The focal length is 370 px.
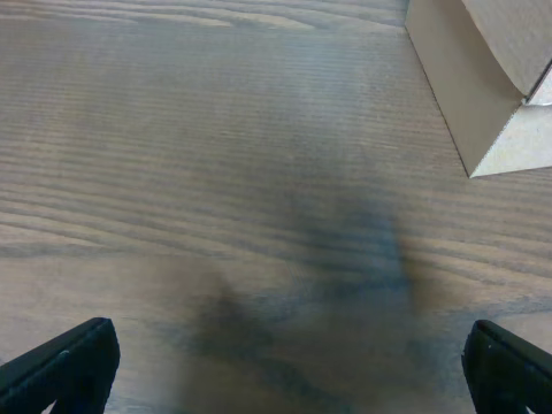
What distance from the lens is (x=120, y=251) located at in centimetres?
19.7

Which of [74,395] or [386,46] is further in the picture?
[386,46]

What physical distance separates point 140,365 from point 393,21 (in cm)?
27.0

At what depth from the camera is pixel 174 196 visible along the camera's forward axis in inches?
8.26

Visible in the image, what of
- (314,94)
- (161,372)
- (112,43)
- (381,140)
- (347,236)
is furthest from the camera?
(112,43)

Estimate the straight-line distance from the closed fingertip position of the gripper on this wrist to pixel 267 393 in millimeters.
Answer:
80

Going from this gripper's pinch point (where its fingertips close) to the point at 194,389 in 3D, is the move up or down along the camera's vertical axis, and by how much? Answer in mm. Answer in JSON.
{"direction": "down", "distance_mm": 46}

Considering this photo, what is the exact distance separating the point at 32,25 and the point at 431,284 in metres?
0.34

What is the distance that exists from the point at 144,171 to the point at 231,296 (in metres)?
0.09

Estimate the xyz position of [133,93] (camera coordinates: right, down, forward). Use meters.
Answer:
(-0.094, -0.075, 0.250)

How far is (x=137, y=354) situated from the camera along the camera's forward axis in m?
0.17

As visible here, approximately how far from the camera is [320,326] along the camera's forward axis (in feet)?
0.56

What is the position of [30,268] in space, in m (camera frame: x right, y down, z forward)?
(-0.127, 0.032, 0.196)

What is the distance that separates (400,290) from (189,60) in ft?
0.67

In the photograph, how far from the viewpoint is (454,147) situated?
0.21 m

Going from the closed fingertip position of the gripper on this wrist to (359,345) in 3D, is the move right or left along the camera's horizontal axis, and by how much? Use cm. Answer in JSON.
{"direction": "right", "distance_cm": 3.5}

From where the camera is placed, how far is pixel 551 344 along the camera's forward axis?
159 mm

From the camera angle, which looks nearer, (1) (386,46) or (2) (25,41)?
(1) (386,46)

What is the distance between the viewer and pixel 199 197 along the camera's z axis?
0.21 meters

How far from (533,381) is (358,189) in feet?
0.47

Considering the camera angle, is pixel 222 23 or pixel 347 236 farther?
pixel 222 23

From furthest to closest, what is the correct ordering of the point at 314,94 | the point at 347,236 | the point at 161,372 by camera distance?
the point at 314,94 → the point at 347,236 → the point at 161,372

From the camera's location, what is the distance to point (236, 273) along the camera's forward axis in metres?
0.19

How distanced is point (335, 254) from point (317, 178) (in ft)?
0.15

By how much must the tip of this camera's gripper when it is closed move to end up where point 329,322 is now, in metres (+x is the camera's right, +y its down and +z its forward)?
(0.023, 0.019, 0.076)

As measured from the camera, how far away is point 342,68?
0.25 metres

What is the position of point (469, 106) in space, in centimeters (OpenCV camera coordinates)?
(10.0, -5.2, 18.9)
